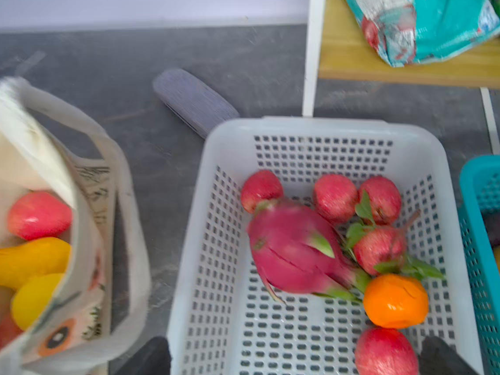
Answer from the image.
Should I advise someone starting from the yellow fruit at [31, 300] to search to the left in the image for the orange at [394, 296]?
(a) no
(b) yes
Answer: (a) no
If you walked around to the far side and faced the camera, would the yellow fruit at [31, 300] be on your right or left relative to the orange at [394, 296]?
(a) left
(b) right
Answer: (b) right
